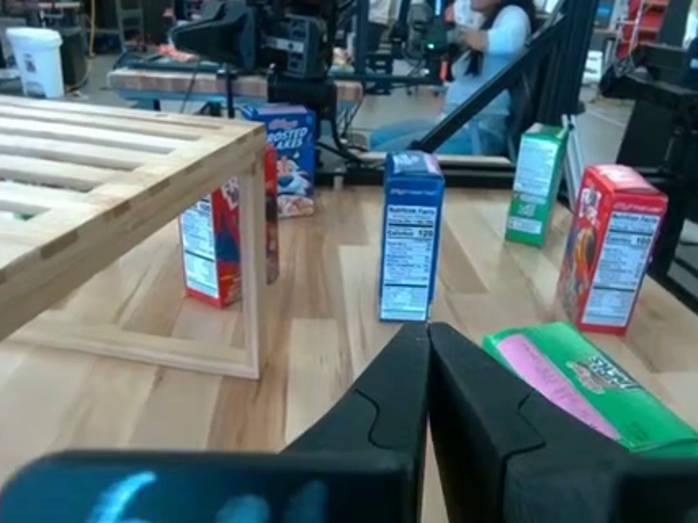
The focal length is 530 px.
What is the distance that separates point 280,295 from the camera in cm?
46.5

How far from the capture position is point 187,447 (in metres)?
0.304

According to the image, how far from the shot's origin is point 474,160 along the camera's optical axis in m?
0.830

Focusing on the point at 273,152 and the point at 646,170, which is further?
the point at 646,170

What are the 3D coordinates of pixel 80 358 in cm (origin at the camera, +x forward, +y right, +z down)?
(37.6, -18.3, 6.7)

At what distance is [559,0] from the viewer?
664mm

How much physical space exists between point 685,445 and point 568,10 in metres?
0.660

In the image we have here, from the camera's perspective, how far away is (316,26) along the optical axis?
525 mm

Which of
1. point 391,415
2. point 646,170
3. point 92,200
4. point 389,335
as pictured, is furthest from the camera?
point 646,170

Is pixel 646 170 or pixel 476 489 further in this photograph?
pixel 646 170

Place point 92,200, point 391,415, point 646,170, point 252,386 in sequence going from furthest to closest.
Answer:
point 646,170, point 252,386, point 92,200, point 391,415

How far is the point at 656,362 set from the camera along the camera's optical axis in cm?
38.9

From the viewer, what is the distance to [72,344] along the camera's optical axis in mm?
384

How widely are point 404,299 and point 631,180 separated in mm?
199

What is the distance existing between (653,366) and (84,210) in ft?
1.272

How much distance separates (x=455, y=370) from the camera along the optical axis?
0.082 m

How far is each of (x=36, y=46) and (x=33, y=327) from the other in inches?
193.89

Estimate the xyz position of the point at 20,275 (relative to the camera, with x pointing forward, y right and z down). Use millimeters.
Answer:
(143, -85, 4)

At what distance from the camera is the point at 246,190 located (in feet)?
1.004

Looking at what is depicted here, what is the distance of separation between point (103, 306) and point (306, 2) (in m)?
0.377

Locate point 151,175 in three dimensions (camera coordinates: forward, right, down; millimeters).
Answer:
(207, -75, -33)

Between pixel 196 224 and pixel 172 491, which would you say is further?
pixel 196 224

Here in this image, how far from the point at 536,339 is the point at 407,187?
21.1 cm
